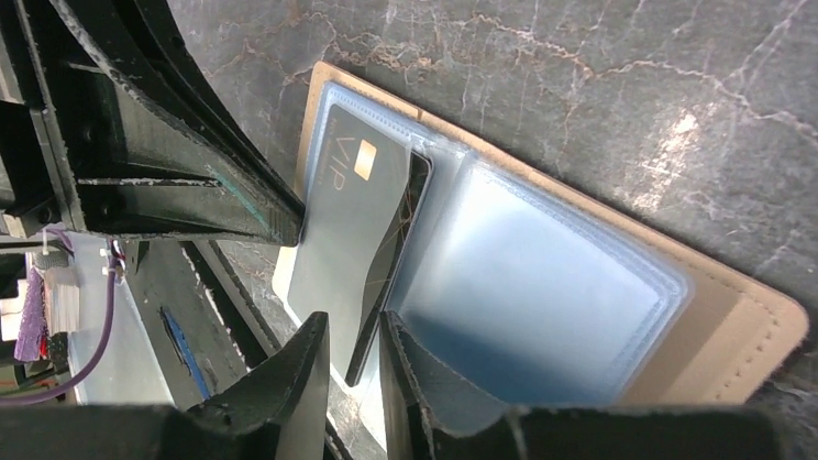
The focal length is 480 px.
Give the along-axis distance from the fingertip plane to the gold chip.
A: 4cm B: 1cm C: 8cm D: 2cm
A: 4cm
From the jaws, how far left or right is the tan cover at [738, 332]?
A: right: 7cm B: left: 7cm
A: right: 7cm
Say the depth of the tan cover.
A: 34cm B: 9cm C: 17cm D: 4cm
B: 9cm
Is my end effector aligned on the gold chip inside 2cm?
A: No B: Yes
A: No
